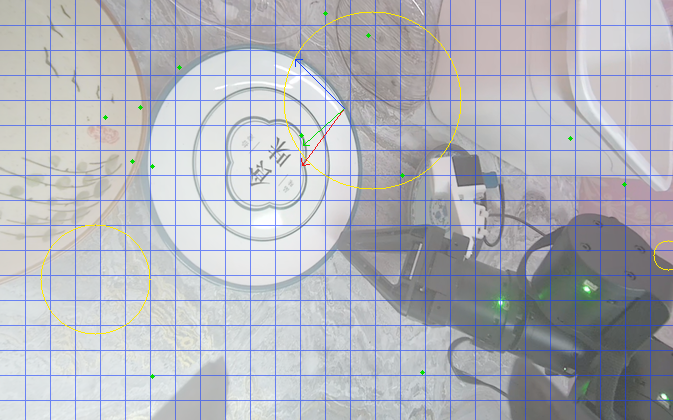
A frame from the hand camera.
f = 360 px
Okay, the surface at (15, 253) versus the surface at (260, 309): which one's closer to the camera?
surface at (15, 253)
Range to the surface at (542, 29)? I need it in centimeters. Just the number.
29.8
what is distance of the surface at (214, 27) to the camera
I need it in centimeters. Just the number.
27.9
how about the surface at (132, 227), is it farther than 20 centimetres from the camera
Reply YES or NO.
YES
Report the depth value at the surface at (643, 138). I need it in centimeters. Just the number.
46.9
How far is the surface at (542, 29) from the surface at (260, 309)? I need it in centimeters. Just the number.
33.7
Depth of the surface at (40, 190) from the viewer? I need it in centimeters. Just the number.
22.4
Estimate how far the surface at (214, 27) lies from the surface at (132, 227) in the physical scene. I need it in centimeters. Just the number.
14.9
